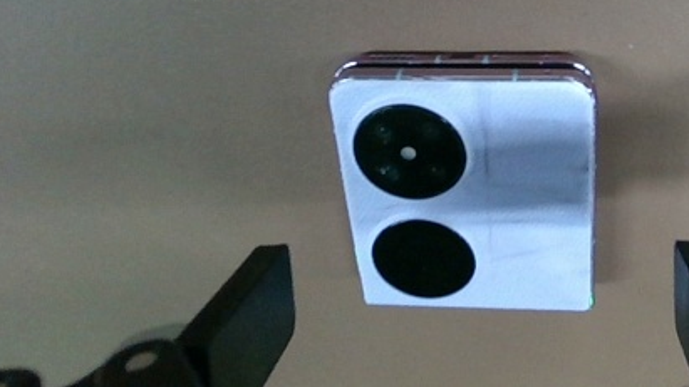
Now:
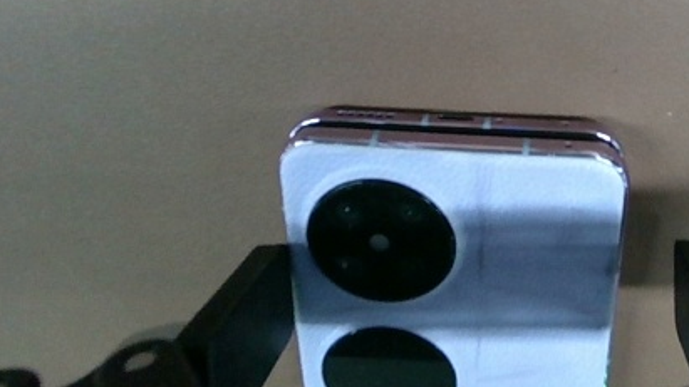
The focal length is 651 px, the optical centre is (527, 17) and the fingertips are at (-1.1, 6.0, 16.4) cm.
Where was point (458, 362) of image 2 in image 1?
[475, 246]
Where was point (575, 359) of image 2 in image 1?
[566, 240]
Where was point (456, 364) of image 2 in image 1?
[474, 247]
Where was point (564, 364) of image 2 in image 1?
[557, 245]
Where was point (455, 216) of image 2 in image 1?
[464, 131]
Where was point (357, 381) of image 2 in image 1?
[400, 262]
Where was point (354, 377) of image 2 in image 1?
[397, 259]
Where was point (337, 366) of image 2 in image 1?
[383, 251]
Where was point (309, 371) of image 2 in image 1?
[362, 257]
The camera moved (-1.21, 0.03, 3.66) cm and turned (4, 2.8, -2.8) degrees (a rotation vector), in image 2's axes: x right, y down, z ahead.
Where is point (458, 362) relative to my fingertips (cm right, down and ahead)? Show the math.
In image 1: (475, 246)
Lens distortion: small
With the camera's turn undone = (475, 246) rotated by (-4, -2.8, 2.8) degrees = (428, 296)
Shift in y = 296 − 362 = -66 px
Pixels from centre = 296 − 17 = 279 px
Depth = (focal length × move down − pixels from centre × move ahead) ÷ shift = (651 × 0.03 − 279 × 3.66) ÷ (-66) = (19.53 − 1021.14) ÷ (-66) = -1001.61 ÷ (-66) = 15.2 cm
Right of the camera = (x − centre x) × depth ÷ focal length = (458 − 527) × 15.2 ÷ 651 = -1.6 cm
Down from the camera = (y − centre y) × depth ÷ focal length = (362 − 17) × 15.2 ÷ 651 = 8.1 cm
From the fingertips = (right, down, depth) − fingertips = (-1.6, 8.1, 15.2) − (-1.1, 6.0, 16.4) = (-0.5, 2.1, -1.2) cm
Between the fingers? no
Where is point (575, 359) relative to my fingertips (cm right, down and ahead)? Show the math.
In image 1: (566, 240)
Lens distortion: small
With the camera's turn undone = (566, 240) rotated by (-4, -2.8, 2.8) degrees = (522, 293)
Shift in y = 293 − 359 = -66 px
Pixels from centre = 293 − 17 = 276 px
Depth = (focal length × move down − pixels from centre × move ahead) ÷ shift = (651 × 0.03 − 276 × 3.66) ÷ (-66) = (19.53 − 1010.16) ÷ (-66) = -990.63 ÷ (-66) = 15.0 cm
Right of the camera = (x − centre x) × depth ÷ focal length = (575 − 527) × 15.0 ÷ 651 = 1.1 cm
Down from the camera = (y − centre y) × depth ÷ focal length = (359 − 17) × 15.0 ÷ 651 = 7.9 cm
From the fingertips = (right, down, depth) − fingertips = (1.1, 7.9, 15.0) − (-1.1, 6.0, 16.4) = (2.2, 1.9, -1.4) cm
Between the fingers? no
